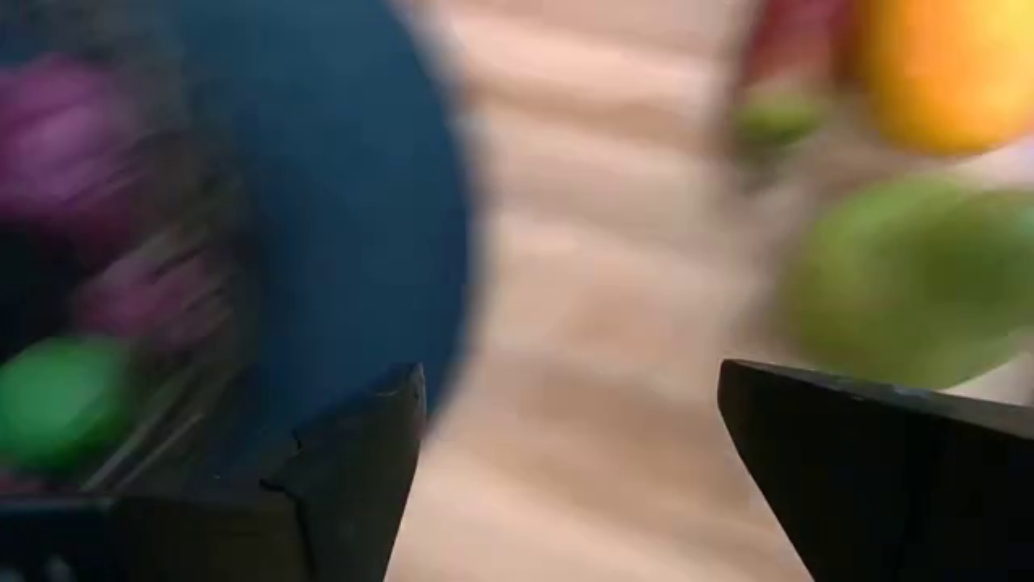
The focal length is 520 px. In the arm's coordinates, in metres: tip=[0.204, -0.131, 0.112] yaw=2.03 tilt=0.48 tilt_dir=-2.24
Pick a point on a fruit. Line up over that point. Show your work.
Fruit: at (945, 49)
Where the gripper would land: (612, 353)
Gap right in the picture ≈ 0.112 m
Gap up in the picture ≈ 0.103 m
Picture right, in the arm's axes = (cos(yaw), sin(yaw)) = (cos(2.03), sin(2.03)) = (-0.443, 0.896)
Picture up, in the arm's axes = (-sin(yaw), cos(yaw)) = (-0.896, -0.443)
Move = gap right × picture right + gap up × picture up = 0.112 × (-0.443, 0.896) + 0.103 × (-0.896, -0.443) = (-0.142, 0.055) m
Goal = tip + move = (0.204, -0.131) + (-0.142, 0.055) = (0.062, -0.076) m
Length of the move = √((-0.142)² + 0.055²) = 0.152 m
Lined up before moving (within 0.02 m)? 0.152 ≥ 0.02, so no
